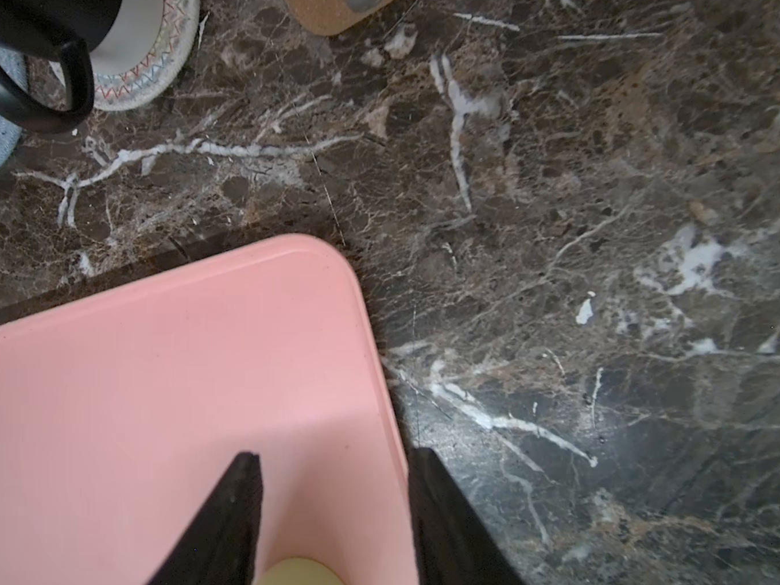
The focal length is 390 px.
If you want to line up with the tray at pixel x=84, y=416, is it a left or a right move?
left

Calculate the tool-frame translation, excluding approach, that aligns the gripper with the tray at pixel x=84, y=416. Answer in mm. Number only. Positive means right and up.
[-161, -115]

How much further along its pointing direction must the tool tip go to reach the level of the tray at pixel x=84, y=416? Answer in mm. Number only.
119

